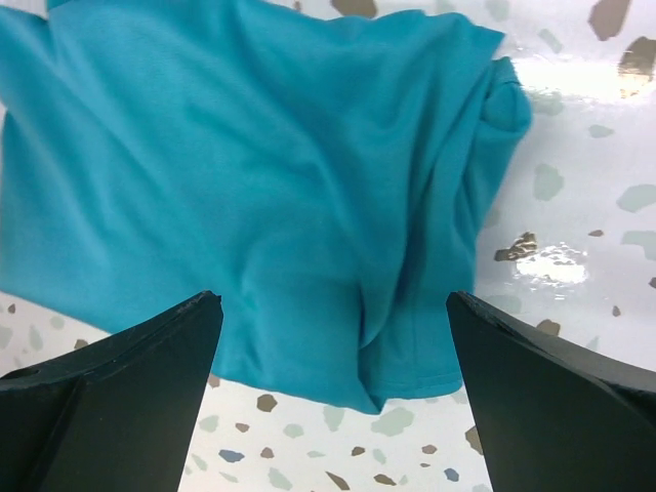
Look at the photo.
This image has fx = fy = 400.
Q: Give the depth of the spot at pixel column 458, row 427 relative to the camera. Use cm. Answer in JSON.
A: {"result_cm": 22.1}
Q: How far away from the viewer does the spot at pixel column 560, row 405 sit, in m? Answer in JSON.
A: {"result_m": 0.076}
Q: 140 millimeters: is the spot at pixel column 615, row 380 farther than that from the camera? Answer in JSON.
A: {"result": false}
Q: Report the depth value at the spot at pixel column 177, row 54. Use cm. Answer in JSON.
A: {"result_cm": 15.3}
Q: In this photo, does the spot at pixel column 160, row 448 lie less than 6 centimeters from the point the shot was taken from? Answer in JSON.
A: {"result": false}
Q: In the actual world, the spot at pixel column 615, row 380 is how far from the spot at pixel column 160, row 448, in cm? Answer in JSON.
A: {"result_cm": 10.1}
